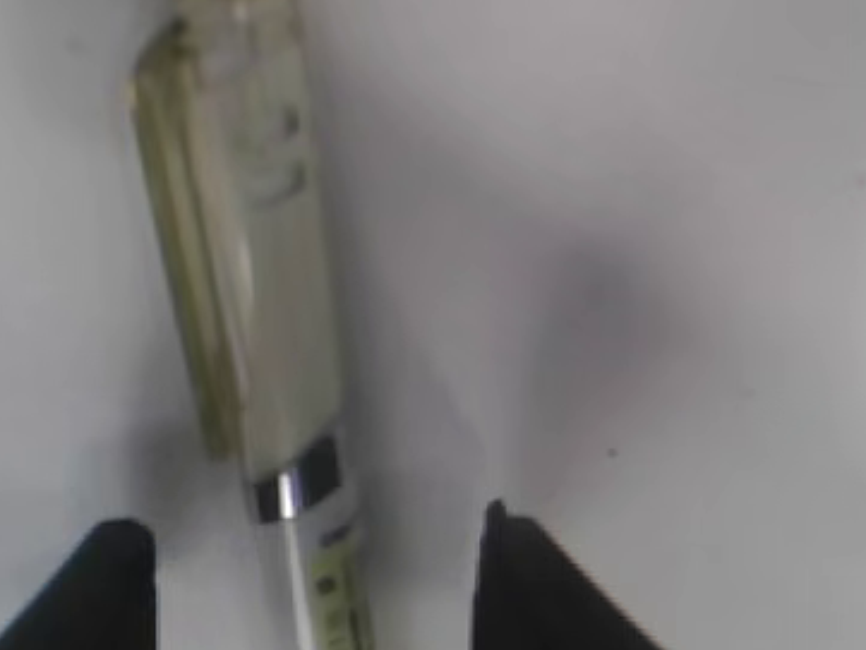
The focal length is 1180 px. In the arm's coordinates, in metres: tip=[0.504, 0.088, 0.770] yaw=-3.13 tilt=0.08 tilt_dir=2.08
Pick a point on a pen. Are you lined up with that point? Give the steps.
Pen: at (289, 480)
Spot straight below the gripper: (316, 605)
Error right in the image ≈ -0.003 m
Error up in the image ≈ 0.015 m
Image right, in the arm's axes = (cos(yaw), sin(yaw)) = (cos(-3.13), sin(-3.13)) = (-1.000, -0.012)
Image up, in the arm's axes = (-sin(yaw), cos(yaw)) = (0.012, -1.000)
Move = error right × image right + error up × image up = -0.003 × (-1.000, -0.012) + 0.015 × (0.012, -1.000) = (0.003, -0.015) m
Target = tip + move = (0.504, 0.088) + (0.003, -0.015) = (0.507, 0.073) m
Distance to move = √(0.003² + (-0.015)²) = 0.015 m
Lined up (within 0.02 m)? 0.015 < 0.02, so yes
